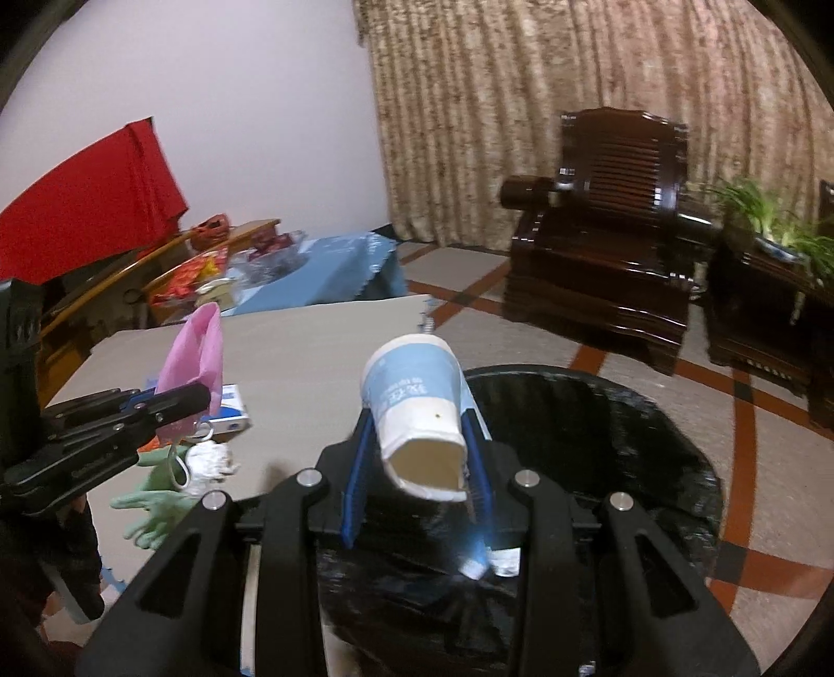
<question>Which of the blue cloth near (x=345, y=266) and the paper cup near (x=412, y=377) is at the front, depth-wise?</question>
<answer>The paper cup</answer>
<question>Do you know how wide the paper cup near (x=412, y=377) is? Round it.</question>
<answer>0.03 meters</answer>
